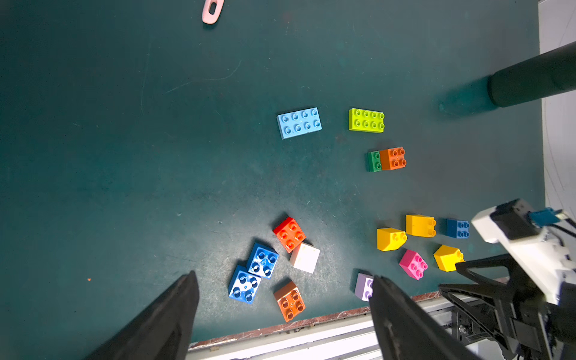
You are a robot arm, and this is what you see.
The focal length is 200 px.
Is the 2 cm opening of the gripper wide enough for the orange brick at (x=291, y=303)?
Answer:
No.
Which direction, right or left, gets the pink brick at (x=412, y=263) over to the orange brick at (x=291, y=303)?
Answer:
left
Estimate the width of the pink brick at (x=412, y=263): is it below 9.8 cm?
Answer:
Yes.
